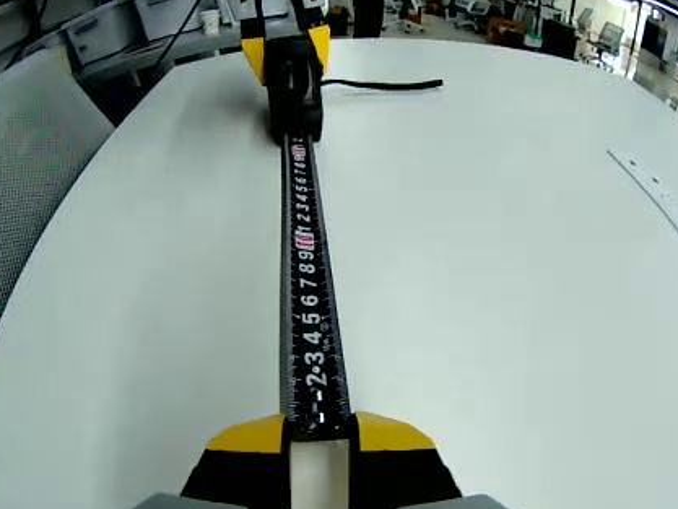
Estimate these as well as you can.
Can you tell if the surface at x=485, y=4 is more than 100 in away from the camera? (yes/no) yes
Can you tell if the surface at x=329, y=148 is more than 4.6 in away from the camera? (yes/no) yes
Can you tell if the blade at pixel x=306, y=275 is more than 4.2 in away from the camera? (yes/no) yes
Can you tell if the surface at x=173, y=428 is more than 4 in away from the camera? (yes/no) yes
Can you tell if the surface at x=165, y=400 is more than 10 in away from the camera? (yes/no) no
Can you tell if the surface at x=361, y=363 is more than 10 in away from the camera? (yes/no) no
